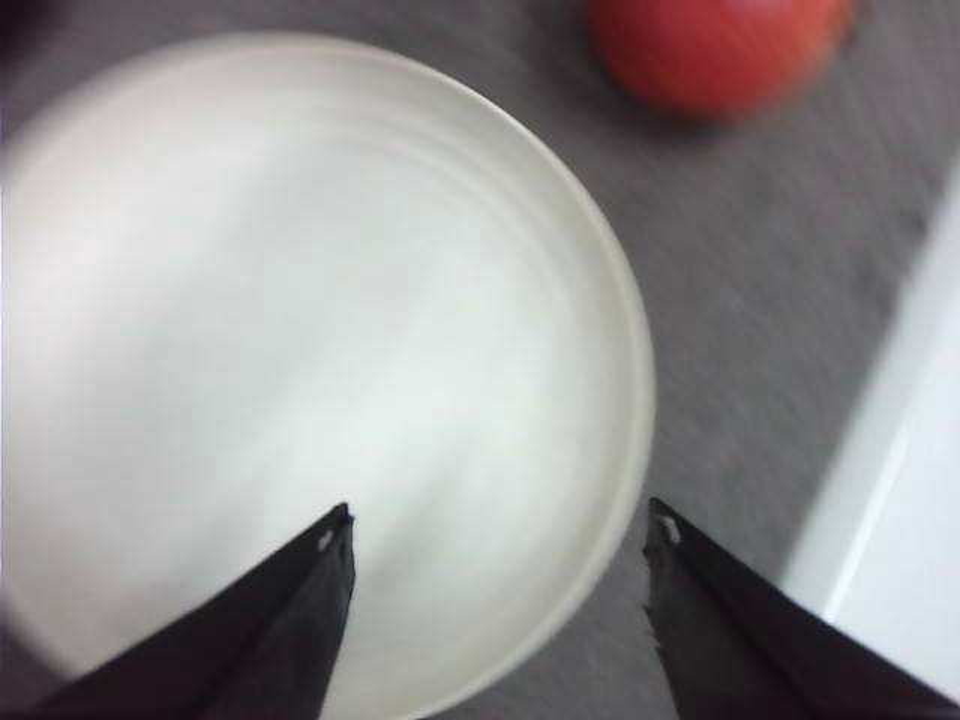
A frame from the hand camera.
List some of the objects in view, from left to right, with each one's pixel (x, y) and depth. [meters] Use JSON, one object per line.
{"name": "white plate", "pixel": [255, 285], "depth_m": 0.229}
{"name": "red apple", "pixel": [702, 59], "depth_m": 0.207}

